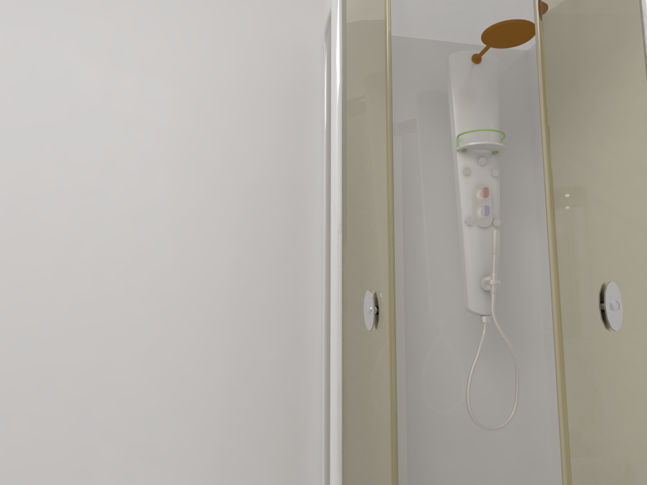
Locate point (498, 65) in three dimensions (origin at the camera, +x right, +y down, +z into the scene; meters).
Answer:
(0.65, -0.66, 2.08)

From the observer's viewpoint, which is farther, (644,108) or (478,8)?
(478,8)

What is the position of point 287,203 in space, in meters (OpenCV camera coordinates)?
(-0.13, -0.14, 2.05)

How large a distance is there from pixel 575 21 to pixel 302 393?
1395 mm

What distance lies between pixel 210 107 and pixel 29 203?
699 millimetres

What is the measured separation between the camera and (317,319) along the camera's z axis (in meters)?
2.00

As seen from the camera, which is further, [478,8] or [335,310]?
[478,8]

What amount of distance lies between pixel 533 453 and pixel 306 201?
125 centimetres

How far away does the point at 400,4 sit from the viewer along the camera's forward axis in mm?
2005

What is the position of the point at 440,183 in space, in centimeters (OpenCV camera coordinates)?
(45, -23, 216)

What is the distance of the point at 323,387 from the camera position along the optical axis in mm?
1910

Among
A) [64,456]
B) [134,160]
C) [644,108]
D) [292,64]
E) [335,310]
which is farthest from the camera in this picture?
[292,64]

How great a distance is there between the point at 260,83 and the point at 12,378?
1.32m

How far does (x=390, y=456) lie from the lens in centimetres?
140

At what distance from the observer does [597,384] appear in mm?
1210

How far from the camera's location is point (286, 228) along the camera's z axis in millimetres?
2034

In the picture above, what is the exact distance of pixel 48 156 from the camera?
1.91m

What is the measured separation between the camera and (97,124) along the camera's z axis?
6.43 feet

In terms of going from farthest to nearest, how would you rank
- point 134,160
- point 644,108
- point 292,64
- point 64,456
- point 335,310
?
point 292,64 → point 134,160 → point 64,456 → point 335,310 → point 644,108

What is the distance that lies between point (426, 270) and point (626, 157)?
0.91 meters

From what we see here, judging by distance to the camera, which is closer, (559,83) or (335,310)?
(559,83)

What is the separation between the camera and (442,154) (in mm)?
2179

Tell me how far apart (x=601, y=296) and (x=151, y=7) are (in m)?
1.79
